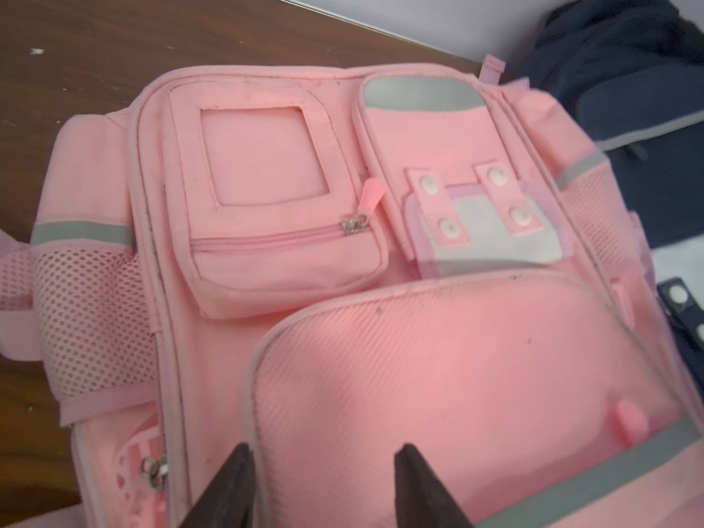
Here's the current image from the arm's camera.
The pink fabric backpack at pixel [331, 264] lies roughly 87 millimeters from the fingertips.
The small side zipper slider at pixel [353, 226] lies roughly 111 millimeters from the fingertips.
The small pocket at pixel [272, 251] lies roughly 91 millimeters from the fingertips.
